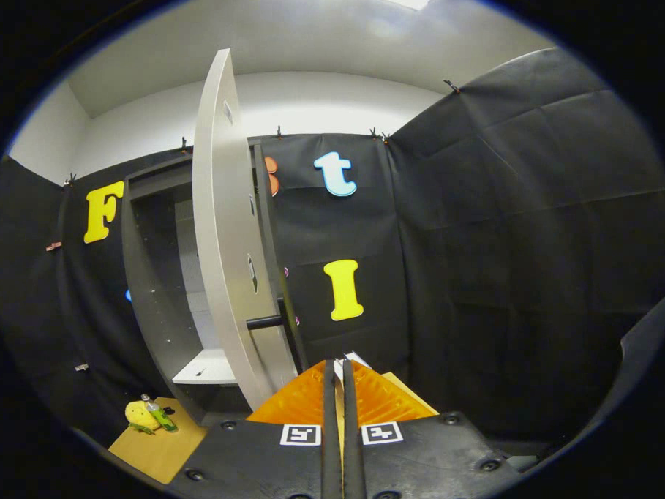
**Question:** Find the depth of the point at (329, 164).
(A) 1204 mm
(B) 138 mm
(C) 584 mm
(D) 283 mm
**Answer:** (A) 1204 mm

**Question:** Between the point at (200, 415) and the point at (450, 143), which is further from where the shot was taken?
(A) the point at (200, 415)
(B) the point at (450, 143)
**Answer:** (B) the point at (450, 143)

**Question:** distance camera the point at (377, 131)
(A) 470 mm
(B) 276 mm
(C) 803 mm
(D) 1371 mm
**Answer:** (D) 1371 mm

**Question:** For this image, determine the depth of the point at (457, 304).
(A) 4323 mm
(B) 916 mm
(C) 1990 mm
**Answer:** (B) 916 mm

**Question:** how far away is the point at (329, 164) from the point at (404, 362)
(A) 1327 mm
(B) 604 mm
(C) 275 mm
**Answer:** (A) 1327 mm

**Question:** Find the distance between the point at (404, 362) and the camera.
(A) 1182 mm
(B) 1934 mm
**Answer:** (A) 1182 mm

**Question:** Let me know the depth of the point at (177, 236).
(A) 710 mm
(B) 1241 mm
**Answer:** (A) 710 mm

